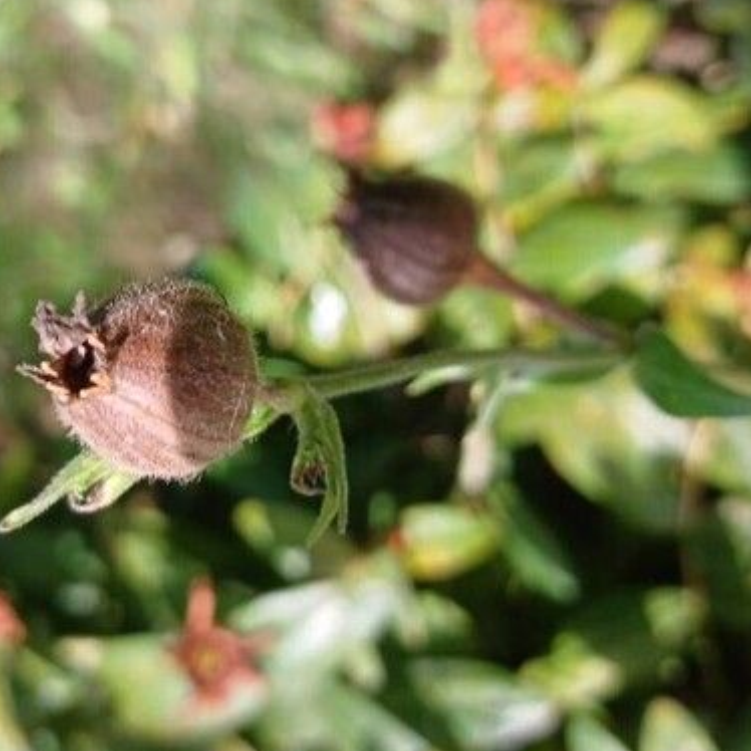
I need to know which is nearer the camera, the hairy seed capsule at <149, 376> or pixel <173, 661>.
The hairy seed capsule at <149, 376>

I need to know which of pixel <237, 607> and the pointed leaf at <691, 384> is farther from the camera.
Pixel <237, 607>

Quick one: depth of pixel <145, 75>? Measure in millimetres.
358 mm

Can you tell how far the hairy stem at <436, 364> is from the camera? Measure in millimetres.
213 mm

